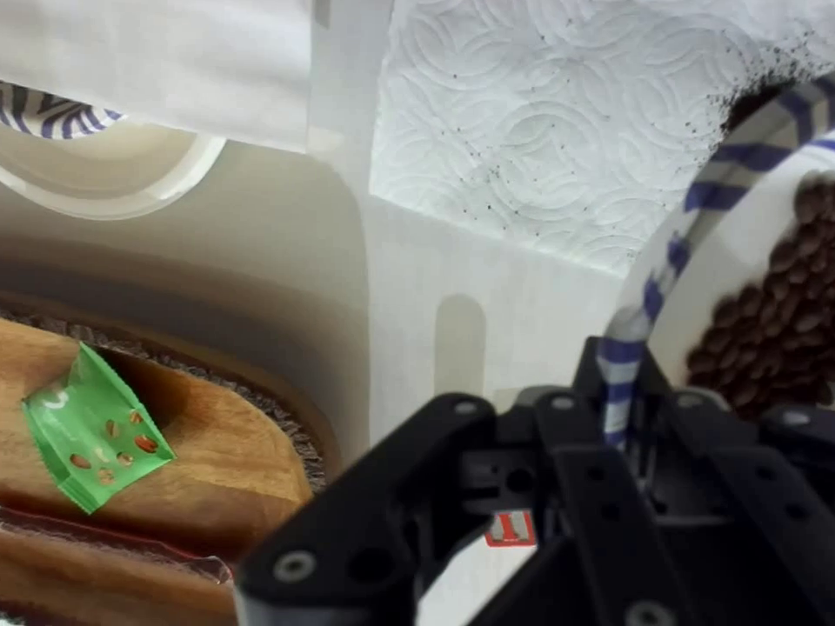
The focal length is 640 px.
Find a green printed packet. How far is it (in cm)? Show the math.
Position in the image: (103, 446)
Edges: (57, 381), (126, 485)
Size in pixels = √((126 - 57)² + (485 - 381)²) = 125 px
True size ≈ 7.8 cm
Depth = focal length × true size / size in pixels = 640 × 7.8 / 125 = 39.9 cm
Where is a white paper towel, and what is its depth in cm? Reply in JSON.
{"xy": [555, 98], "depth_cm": 30.0}
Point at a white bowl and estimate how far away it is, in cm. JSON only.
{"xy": [110, 175], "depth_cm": 35.6}
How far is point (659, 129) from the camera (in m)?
0.293
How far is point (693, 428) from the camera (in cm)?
11.8
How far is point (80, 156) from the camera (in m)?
0.359
